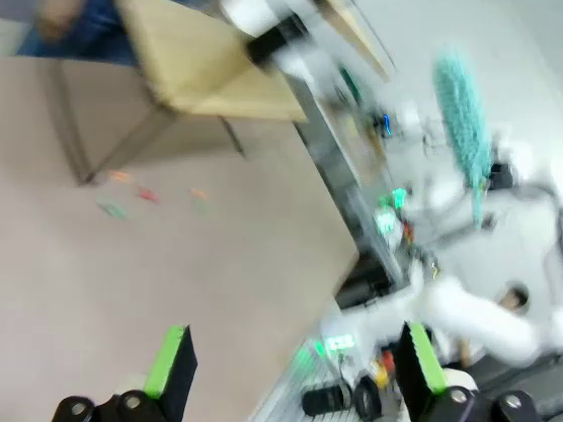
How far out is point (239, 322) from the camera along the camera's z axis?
21.14 inches

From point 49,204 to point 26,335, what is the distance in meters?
0.149

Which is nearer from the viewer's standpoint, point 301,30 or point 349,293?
point 301,30

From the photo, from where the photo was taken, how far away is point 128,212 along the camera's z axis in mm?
449

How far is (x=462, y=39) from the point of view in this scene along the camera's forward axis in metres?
2.859

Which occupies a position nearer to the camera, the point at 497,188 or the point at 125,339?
the point at 125,339

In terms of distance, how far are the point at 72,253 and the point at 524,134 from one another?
3626 millimetres

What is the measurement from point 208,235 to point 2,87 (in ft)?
1.231

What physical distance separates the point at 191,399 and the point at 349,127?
1933 mm

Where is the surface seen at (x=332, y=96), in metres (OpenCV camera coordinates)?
(0.302, -0.676, 2.082)

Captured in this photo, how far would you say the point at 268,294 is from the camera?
0.630m

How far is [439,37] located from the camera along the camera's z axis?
293.3cm

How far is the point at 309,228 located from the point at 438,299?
1.200 ft

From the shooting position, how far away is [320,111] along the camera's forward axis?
1883mm

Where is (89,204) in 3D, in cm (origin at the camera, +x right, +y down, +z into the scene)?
(-23.1, -0.9, 40.2)

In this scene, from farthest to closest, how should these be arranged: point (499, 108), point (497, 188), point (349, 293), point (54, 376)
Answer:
point (499, 108)
point (349, 293)
point (497, 188)
point (54, 376)

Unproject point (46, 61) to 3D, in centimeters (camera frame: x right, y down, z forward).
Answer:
(-33.1, -21.6, 41.3)

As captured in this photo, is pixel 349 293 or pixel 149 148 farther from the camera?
pixel 349 293

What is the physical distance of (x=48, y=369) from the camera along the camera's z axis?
276 mm

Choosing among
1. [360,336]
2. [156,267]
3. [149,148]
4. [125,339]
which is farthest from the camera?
[360,336]

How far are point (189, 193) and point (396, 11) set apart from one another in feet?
10.768

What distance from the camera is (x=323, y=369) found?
2.978 ft

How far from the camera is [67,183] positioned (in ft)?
1.261
